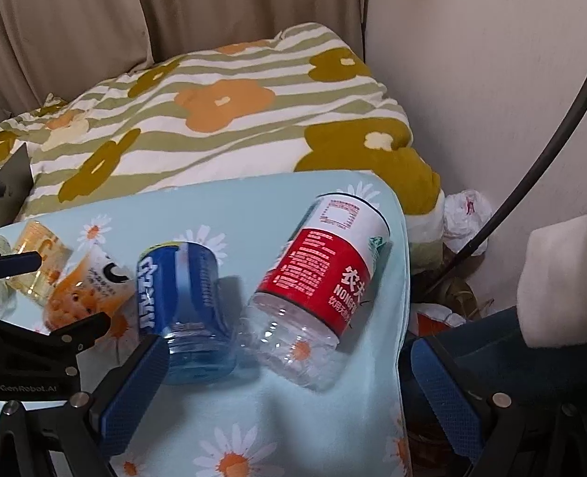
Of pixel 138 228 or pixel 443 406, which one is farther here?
pixel 138 228

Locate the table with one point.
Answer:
(287,475)

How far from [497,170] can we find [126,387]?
684 mm

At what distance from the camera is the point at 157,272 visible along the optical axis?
0.172 meters

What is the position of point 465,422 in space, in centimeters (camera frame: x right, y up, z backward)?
(5.2, -5.4, -6.1)

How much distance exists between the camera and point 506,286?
50.2 centimetres

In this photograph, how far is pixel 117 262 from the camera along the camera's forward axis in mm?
253

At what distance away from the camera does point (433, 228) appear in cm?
39.9

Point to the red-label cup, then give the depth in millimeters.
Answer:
(320, 284), 163 millimeters

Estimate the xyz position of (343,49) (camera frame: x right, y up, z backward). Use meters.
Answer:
(0.178, 0.668, -0.842)

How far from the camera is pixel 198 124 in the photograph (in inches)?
27.33

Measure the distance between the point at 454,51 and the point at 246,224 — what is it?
69.6 centimetres

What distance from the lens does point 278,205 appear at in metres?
0.277

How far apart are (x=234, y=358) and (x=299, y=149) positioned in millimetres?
365

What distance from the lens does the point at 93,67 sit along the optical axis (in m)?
1.023

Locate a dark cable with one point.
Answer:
[554,153]

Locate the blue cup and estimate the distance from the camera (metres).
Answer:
(185,307), 0.161 metres

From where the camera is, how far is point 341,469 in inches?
5.75

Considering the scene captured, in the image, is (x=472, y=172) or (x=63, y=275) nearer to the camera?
(x=63, y=275)

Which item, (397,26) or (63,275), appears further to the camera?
(397,26)

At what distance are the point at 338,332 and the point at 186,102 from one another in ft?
2.640
